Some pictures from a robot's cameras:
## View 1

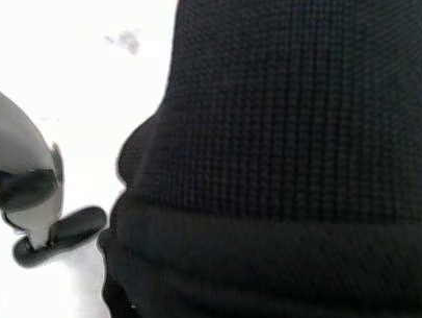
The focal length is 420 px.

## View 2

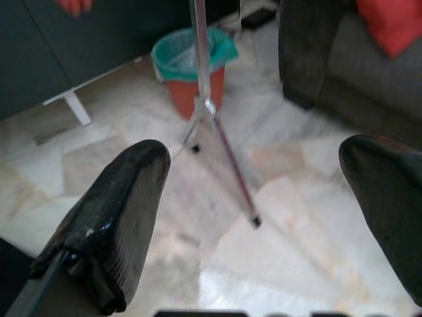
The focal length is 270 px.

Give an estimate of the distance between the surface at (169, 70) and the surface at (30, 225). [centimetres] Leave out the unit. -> 64.7
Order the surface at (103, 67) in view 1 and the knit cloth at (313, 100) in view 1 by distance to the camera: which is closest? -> knit cloth at (313, 100) in view 1
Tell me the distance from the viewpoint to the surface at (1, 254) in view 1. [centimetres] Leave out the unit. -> 79.7
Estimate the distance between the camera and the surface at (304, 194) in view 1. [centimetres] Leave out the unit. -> 6.8
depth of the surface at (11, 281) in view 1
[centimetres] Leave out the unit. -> 77.5
